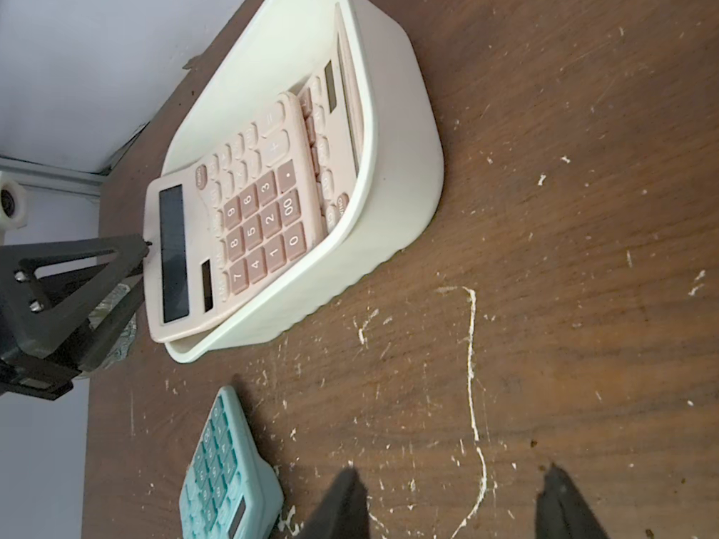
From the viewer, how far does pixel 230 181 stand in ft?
1.13

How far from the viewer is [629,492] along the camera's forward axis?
0.17 metres

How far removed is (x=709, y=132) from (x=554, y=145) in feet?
0.21

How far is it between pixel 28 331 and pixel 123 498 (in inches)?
14.43

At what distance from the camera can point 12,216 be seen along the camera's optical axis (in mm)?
368

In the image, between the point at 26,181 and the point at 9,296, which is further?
the point at 26,181

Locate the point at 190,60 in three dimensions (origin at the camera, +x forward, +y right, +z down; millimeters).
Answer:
(591, -192, -231)

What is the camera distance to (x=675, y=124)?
163mm

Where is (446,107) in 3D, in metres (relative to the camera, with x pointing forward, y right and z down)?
(0.259, 0.049, -0.085)

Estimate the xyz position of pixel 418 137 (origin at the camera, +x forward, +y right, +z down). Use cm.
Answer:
(23.6, 3.1, -6.2)

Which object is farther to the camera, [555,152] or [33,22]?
[33,22]

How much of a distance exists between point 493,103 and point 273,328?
0.648ft

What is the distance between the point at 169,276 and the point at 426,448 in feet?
0.67

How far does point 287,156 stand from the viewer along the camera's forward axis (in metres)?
0.31

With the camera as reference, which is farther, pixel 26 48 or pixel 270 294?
pixel 26 48

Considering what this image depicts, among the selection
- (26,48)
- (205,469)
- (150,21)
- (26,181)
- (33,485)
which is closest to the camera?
(205,469)

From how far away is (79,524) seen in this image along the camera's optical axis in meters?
0.75

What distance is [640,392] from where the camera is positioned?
171 mm

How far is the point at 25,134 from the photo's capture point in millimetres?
731

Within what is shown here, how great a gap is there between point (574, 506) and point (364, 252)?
0.17 meters

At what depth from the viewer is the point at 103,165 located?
808mm

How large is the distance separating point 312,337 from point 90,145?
580mm

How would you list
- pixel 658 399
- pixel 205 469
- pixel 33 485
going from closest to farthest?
pixel 658 399, pixel 205 469, pixel 33 485
